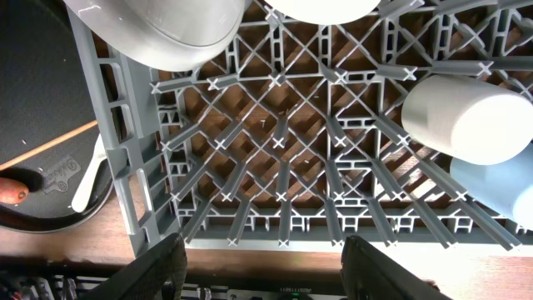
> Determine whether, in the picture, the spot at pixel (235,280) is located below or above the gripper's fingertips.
below
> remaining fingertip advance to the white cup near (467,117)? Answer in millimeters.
110 millimeters
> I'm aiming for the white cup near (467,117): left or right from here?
right
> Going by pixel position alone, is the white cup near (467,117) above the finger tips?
yes
